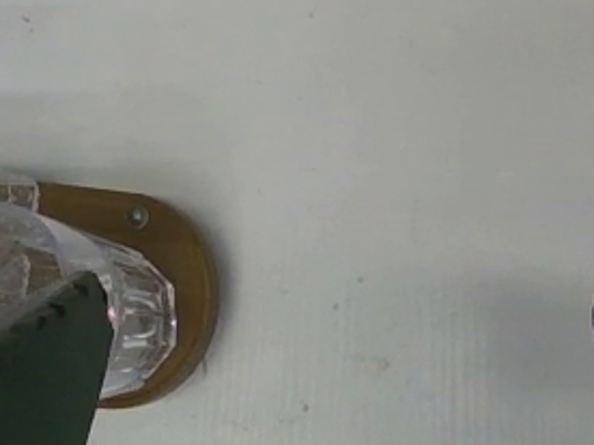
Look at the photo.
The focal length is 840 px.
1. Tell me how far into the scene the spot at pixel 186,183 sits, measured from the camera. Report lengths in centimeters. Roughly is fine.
About 42 centimeters.
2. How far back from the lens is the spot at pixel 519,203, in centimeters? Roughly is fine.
Depth: 36 centimeters.
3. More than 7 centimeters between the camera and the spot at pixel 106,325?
yes
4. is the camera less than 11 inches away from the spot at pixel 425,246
no
